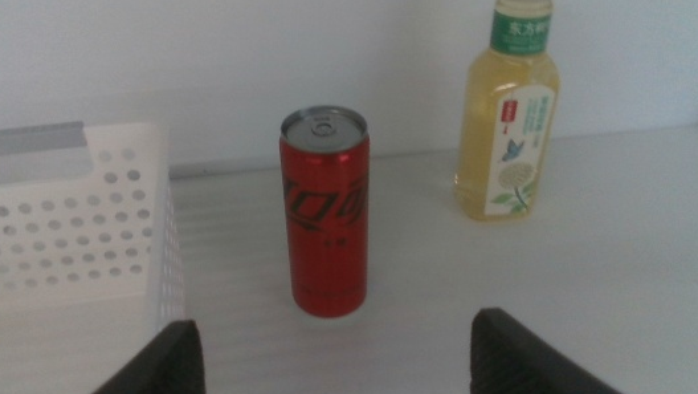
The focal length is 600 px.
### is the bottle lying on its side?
no, it's upright

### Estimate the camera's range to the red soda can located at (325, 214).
Around 35.9 cm.

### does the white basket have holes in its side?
yes, round ones

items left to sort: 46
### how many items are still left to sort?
there are 46 items left to sort.

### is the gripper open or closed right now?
it's open

